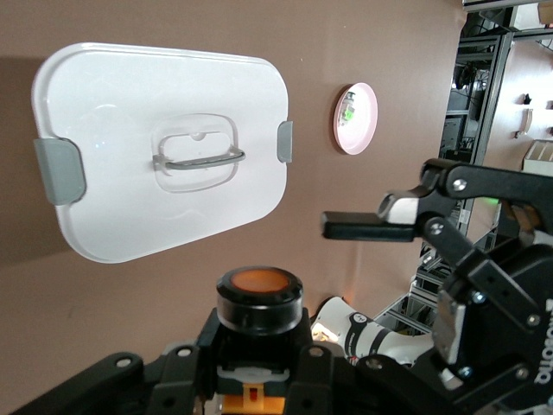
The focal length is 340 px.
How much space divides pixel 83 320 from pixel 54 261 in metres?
0.12

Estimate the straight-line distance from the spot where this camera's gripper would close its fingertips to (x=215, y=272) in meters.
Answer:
0.55

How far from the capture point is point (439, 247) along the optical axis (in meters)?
0.18

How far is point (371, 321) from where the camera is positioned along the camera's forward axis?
0.95 metres

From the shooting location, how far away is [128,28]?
1.547 ft

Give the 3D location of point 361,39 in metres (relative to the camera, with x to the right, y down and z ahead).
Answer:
(0.208, -0.434, 0.840)

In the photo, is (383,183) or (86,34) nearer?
(86,34)

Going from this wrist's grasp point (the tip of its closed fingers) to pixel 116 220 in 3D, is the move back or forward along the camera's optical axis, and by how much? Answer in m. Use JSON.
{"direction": "forward", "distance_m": 0.209}

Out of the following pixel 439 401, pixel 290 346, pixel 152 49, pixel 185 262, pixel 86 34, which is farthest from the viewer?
pixel 185 262

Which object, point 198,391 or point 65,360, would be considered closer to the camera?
point 198,391

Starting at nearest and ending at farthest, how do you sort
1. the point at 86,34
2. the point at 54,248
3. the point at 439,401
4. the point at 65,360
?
the point at 439,401
the point at 86,34
the point at 54,248
the point at 65,360

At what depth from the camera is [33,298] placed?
1.554 feet

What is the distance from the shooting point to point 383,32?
897 mm

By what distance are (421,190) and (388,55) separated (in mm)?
885

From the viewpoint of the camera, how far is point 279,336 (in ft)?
0.42

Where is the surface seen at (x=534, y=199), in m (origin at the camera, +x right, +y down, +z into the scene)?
(0.138, -0.006, 0.180)

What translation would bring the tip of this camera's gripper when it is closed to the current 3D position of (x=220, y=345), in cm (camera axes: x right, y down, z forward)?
(-1.4, -0.6, -2.4)

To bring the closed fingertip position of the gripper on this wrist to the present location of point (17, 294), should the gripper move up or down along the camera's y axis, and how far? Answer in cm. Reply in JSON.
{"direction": "down", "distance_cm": 5.3}

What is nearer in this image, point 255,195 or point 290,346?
point 290,346

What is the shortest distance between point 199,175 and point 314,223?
50.8 cm

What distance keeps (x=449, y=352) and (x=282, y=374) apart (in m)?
0.11

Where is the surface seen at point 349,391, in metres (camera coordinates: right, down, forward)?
(0.022, 0.057, 0.106)

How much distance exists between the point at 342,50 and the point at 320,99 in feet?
0.44

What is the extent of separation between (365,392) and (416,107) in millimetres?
1199

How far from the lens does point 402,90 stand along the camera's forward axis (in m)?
1.05

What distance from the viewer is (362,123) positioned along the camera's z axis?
914mm

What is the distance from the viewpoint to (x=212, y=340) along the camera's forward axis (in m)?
0.13
